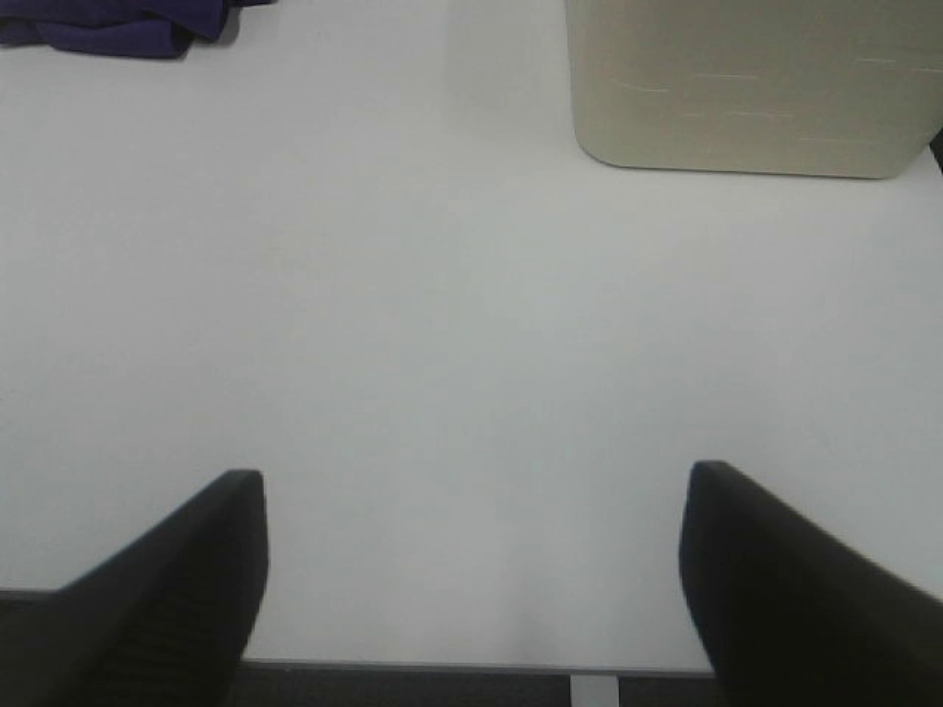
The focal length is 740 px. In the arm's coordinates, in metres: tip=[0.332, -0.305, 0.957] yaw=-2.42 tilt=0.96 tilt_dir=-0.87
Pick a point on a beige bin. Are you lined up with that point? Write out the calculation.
Beige bin: pixel (793, 87)
Where the gripper would land if lowered vertically: below the image
Offset right in the image ≈ 0.192 m
Offset up in the image ≈ 0.301 m
Image right, in the arm's axes = (cos(yaw), sin(yaw)) = (cos(-2.42), sin(-2.42)) = (-0.751, -0.661)
Image up, in the arm's axes = (-sin(yaw), cos(yaw)) = (0.661, -0.751)
Move = offset right · image right + offset up · image up = 0.192 · (-0.751, -0.661) + 0.301 · (0.661, -0.751) = (0.055, -0.353) m
Goal = tip + move = (0.332, -0.305) + (0.055, -0.353) = (0.387, -0.658) m
Distance to move = √(0.055² + (-0.353)²) = 0.357 m
Lined up (within 0.02 m)? 0.357 ≥ 0.02, so no
